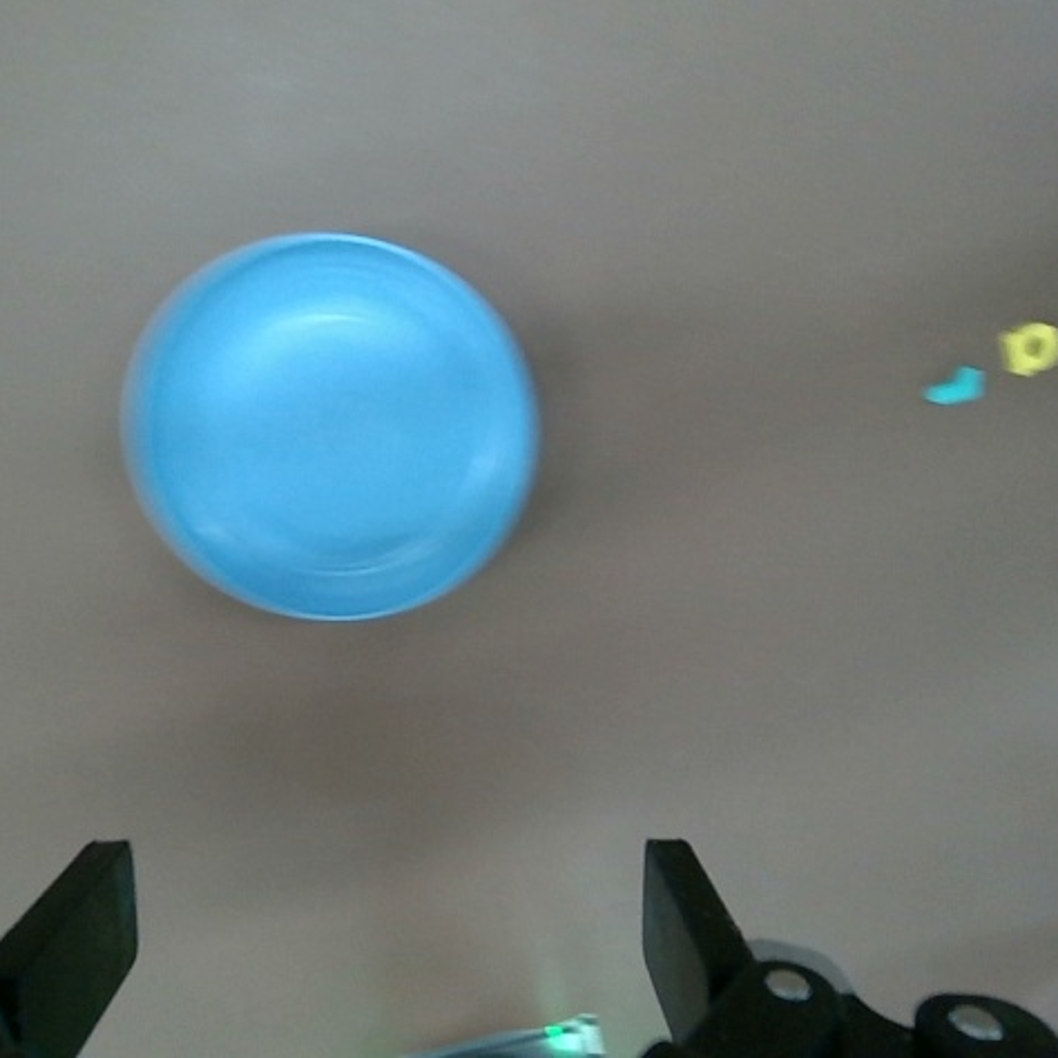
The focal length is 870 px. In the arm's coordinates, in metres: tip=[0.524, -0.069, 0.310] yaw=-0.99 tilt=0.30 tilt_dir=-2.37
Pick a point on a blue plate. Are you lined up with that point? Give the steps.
Blue plate: at (333, 422)
Going straight down, the gripper lands at: (388, 431)
Offset right in the image ~ -0.028 m
Offset up in the image ~ 0.005 m
Image right, in the arm's axes = (cos(yaw), sin(yaw)) = (cos(-0.99), sin(-0.99)) = (0.549, -0.836)
Image up, in the arm's axes = (-sin(yaw), cos(yaw)) = (0.836, 0.549)
Move = offset right * image right + offset up * image up = -0.028 * (0.549, -0.836) + 0.005 * (0.836, 0.549) = (-0.011, 0.026) m
Goal = tip + move = (0.524, -0.069) + (-0.011, 0.026) = (0.513, -0.043) m
Distance to move = sqrt((-0.011)**2 + 0.026**2) = 0.028 m
Lined up (within 0.02 m)? 0.028 >= 0.02, so no
